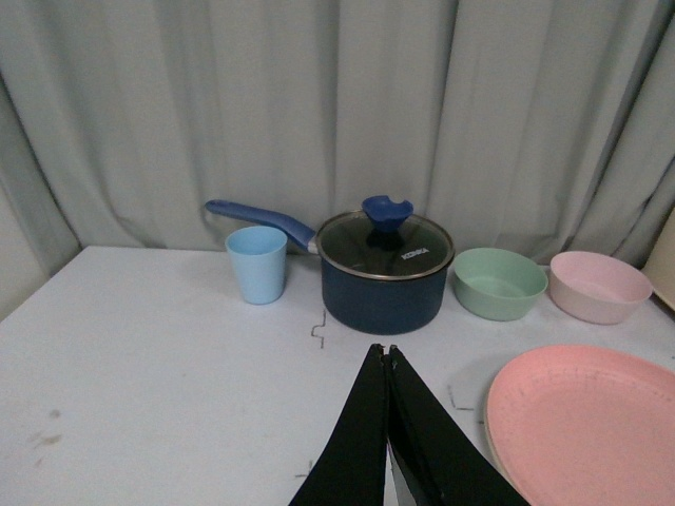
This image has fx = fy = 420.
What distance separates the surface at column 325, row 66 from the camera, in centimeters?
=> Roughly 48.2 centimeters.
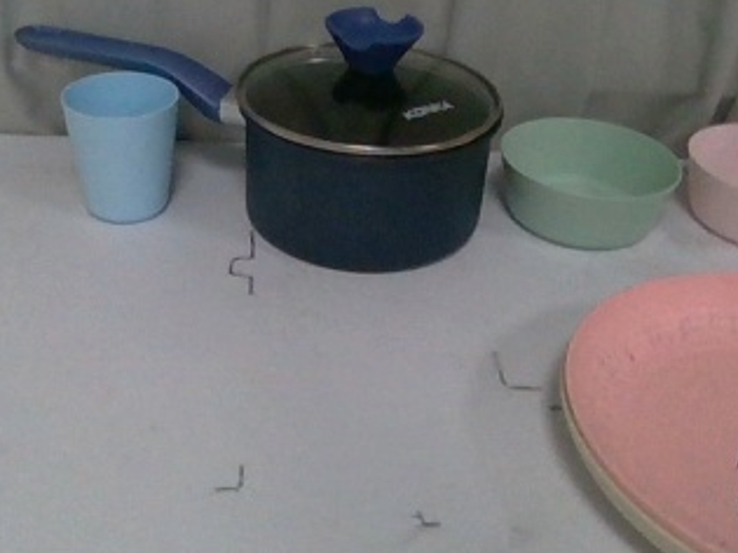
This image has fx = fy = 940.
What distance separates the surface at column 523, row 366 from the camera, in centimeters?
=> Roughly 52.6 centimeters.
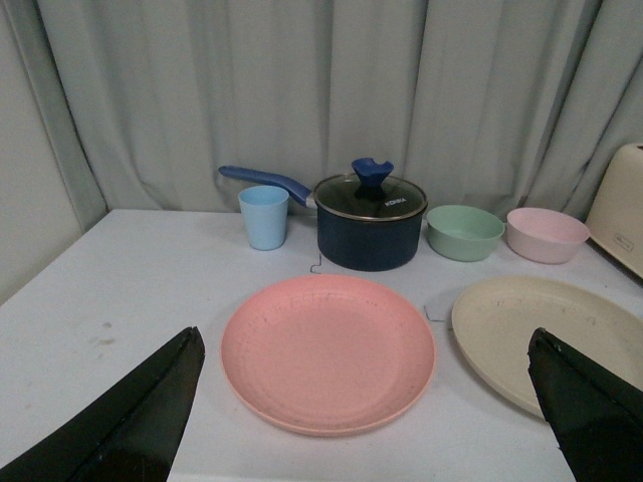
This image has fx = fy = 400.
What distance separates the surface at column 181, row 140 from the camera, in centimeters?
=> Roughly 63.8 centimeters.
